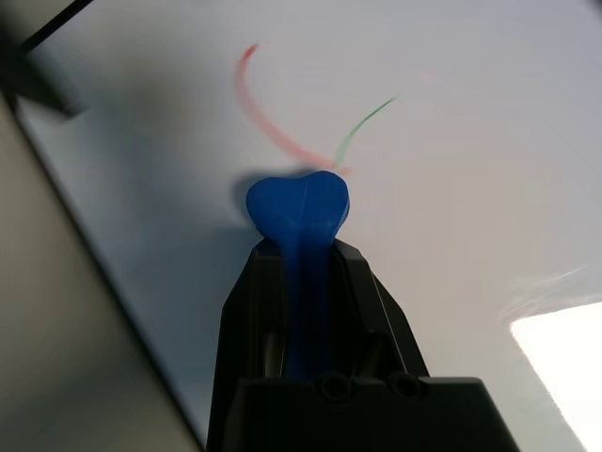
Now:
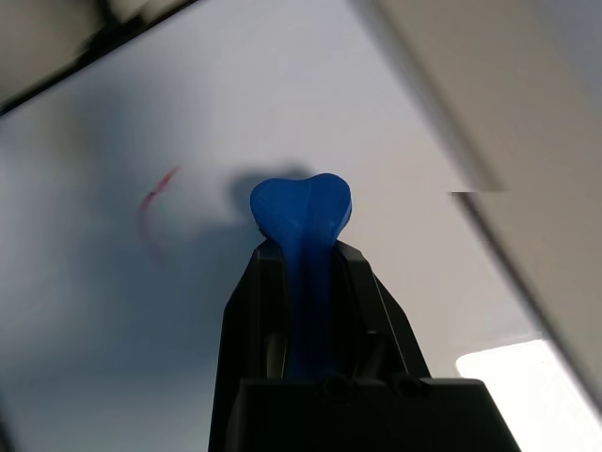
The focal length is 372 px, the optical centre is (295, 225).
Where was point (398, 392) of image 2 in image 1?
on the gripper
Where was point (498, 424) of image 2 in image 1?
on the gripper
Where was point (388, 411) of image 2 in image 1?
on the gripper
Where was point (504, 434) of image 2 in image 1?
on the gripper
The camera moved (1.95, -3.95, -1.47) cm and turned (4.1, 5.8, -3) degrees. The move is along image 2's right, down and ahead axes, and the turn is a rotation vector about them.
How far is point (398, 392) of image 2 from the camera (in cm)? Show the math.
Same point in image 1: it moves with the camera, so can't triangulate
Depth ~ 6.7 cm
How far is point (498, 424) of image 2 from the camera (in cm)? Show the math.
Same point in image 1: it moves with the camera, so can't triangulate
Depth ~ 6.1 cm
